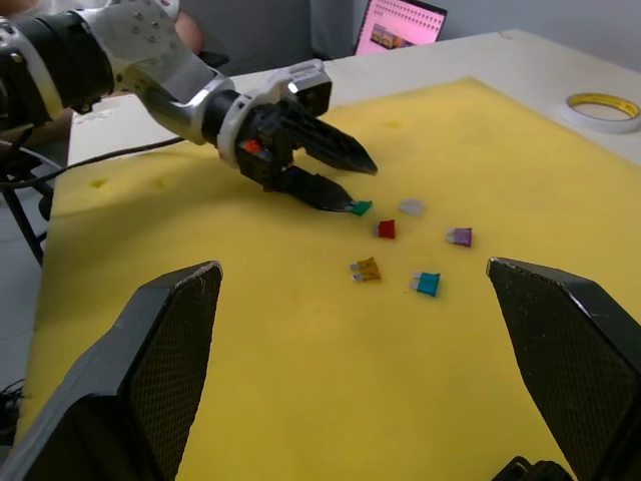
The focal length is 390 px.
Operator: Find the depth of pixel (x=315, y=91).
Robot: 33.8 centimeters
Operator: If you stretched a string from pixel (x=303, y=136) straight to the green fuse at (x=360, y=207), how long would it be?
Robot: 7.5 centimeters
Operator: Report the depth value at the green fuse at (x=360, y=207).
Robot: 33.0 centimeters
Operator: Q: distance between pixel (x=187, y=170) and pixel (x=171, y=433)?
Robot: 34.5 centimeters
Operator: How far back from the lens is pixel (x=187, y=170)?
Robot: 38.3 centimeters
